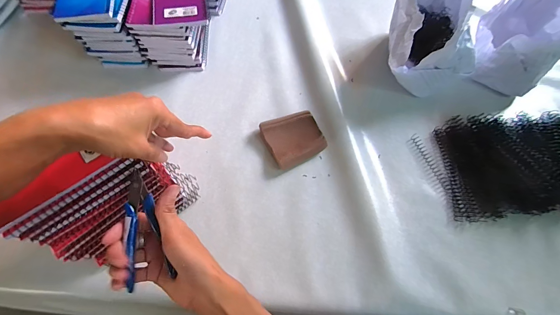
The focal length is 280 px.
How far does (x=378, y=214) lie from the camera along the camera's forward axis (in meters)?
0.417

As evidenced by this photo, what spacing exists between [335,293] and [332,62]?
0.395m

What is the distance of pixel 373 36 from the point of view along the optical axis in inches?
22.43

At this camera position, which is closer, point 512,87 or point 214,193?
point 214,193

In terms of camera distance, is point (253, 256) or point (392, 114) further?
point (392, 114)

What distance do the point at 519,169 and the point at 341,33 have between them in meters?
0.387

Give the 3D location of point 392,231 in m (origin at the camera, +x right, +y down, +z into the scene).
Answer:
(0.163, 0.106, 0.406)

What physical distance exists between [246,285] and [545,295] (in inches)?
15.80

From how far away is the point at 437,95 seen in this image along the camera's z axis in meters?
0.504

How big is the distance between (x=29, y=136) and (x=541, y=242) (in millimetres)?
612

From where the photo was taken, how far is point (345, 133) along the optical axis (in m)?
0.471

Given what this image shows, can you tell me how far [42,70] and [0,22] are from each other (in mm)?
158

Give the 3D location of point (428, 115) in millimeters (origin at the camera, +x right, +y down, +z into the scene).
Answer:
(261, -74, 493)

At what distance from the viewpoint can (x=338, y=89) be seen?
0.507 metres

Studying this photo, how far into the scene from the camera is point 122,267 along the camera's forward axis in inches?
11.15

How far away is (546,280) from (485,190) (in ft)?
0.444

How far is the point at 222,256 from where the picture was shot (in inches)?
15.44

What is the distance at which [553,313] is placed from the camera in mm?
376

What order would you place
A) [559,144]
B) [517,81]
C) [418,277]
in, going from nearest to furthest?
[418,277]
[559,144]
[517,81]

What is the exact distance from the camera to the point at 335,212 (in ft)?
1.381

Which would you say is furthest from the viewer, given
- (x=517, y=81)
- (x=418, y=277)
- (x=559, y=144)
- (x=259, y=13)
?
(x=259, y=13)

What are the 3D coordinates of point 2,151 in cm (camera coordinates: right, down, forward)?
(-18.7, -0.4, 19.0)

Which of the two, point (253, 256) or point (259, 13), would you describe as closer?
point (253, 256)
